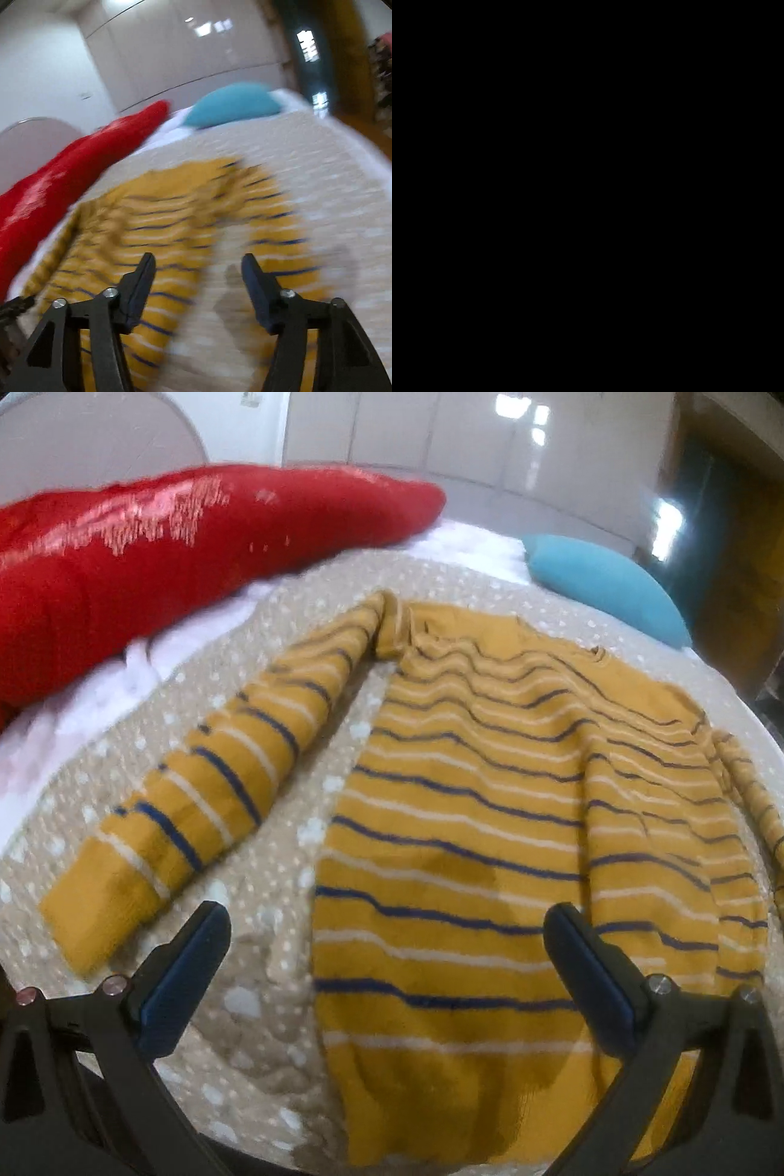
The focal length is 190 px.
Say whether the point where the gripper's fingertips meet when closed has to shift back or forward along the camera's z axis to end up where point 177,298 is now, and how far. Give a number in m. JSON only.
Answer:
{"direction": "forward", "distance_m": 0.069}

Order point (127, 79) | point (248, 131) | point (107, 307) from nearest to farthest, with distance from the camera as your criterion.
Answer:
point (107, 307) < point (248, 131) < point (127, 79)

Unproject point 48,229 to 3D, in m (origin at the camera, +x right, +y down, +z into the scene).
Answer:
(-0.542, 0.112, 0.515)

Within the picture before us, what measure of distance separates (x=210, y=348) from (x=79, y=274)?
27.2cm

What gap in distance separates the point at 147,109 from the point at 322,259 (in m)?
1.28

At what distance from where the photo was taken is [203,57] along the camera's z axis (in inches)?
61.65

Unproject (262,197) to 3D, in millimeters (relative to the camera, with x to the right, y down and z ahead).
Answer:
(110, 2, 298)

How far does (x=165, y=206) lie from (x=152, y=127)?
912 mm

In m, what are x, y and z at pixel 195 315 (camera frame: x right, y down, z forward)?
(-0.001, 0.139, 0.186)

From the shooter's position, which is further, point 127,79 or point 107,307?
point 127,79

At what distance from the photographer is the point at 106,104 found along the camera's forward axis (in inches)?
76.99

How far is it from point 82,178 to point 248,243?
0.69 metres

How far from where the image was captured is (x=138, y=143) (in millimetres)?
951

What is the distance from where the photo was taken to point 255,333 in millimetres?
149

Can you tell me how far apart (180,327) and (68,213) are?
61.1cm

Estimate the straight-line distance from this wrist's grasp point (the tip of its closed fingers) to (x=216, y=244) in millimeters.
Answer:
142

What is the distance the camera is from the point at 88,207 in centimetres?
48.4

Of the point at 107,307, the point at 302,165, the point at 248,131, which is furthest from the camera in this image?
the point at 248,131

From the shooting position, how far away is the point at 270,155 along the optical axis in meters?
0.41

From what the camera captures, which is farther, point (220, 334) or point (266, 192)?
point (266, 192)

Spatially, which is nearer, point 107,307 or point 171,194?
point 107,307

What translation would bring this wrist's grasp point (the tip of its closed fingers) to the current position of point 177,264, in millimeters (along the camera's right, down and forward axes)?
(-27, 40, 95)

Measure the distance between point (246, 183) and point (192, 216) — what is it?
0.409ft

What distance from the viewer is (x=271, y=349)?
127 millimetres

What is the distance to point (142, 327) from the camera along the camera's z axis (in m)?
0.17

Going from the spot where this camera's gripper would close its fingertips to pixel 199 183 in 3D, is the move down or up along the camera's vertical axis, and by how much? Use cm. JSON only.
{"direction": "up", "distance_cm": 6.8}

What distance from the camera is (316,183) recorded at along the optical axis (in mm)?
283
